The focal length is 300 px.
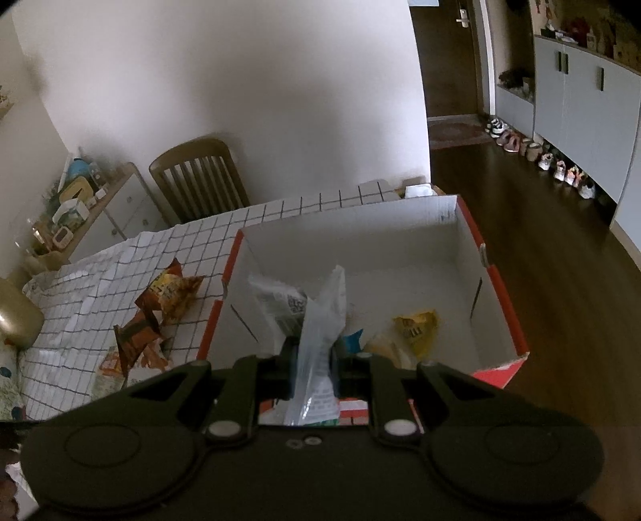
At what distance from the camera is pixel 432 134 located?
222.5cm

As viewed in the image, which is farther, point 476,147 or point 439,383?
point 476,147

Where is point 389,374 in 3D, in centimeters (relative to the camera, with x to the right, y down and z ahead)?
(2.2, 3.0, 8.4)

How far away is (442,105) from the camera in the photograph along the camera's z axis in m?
2.337

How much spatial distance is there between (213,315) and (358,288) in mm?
198

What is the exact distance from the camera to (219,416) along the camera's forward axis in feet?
0.199

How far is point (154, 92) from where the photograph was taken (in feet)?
3.008

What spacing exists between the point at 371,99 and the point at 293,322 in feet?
3.700

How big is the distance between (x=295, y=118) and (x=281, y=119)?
0.178 ft

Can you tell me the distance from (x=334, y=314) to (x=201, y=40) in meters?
1.174

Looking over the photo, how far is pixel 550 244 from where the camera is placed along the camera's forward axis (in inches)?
47.88

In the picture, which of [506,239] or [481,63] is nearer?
[506,239]

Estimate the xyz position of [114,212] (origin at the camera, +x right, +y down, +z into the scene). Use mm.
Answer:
(-820, -250, 1009)

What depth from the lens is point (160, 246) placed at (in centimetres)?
62.2

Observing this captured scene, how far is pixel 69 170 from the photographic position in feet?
3.191

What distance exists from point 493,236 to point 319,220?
54.77 inches

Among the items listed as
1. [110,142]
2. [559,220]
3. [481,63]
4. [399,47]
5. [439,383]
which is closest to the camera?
[439,383]

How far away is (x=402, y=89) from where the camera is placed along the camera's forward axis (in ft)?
3.147

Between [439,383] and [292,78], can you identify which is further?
[292,78]

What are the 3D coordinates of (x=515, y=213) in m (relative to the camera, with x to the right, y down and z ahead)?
(1.182, -0.356, 1.438)

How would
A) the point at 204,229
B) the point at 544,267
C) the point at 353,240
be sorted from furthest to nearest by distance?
the point at 544,267, the point at 204,229, the point at 353,240

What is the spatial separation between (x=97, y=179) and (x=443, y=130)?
259.1 centimetres

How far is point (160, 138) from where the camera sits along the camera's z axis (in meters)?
1.078
